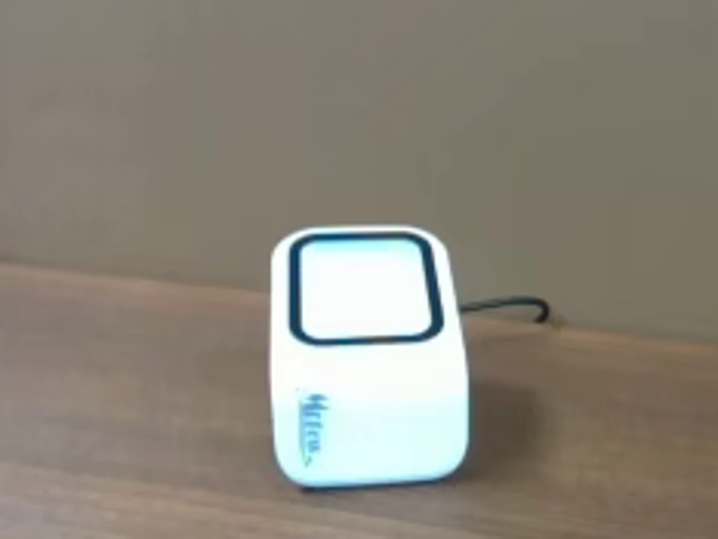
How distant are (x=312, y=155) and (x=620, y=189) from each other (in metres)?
0.196

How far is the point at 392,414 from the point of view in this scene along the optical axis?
1.483 feet

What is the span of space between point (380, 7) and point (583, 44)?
0.121 meters

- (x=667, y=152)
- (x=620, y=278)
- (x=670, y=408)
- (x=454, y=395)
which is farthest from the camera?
(x=620, y=278)

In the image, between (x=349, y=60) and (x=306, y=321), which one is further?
(x=349, y=60)

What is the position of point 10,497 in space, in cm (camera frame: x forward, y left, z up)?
(47.5, 15.4, -10.4)

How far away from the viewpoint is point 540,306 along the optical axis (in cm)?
63.3

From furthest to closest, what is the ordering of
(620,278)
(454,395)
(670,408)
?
(620,278) → (670,408) → (454,395)

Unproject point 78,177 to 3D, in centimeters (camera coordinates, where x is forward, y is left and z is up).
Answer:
(72.1, 18.4, 6.0)

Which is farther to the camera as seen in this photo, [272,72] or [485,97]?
[272,72]

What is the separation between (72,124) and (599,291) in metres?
0.363

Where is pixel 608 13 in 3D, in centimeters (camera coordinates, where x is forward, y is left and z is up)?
(55.5, -14.0, 14.3)

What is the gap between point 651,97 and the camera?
562 millimetres

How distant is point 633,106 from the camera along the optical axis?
567mm

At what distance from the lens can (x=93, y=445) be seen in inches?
20.31

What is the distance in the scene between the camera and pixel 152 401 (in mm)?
555

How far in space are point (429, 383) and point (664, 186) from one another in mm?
218

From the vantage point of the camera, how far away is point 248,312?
66.4cm

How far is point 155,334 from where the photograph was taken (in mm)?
638

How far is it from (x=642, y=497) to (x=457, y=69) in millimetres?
281

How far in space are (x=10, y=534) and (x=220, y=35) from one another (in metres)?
0.329

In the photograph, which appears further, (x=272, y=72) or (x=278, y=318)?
(x=272, y=72)

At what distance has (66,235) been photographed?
742 mm
